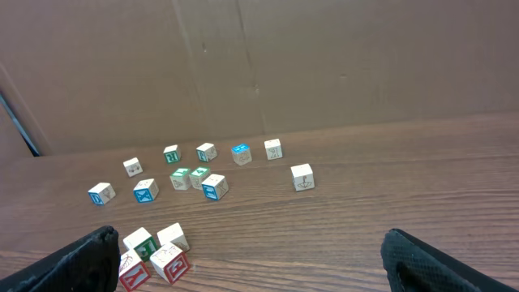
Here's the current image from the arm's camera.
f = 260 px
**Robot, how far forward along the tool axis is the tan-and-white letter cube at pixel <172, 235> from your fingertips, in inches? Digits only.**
7.5

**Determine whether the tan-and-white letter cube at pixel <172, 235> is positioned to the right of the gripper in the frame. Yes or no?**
No

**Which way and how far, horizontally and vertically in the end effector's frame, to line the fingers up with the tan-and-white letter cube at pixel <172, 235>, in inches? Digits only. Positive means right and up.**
(-4.4, -7.1)

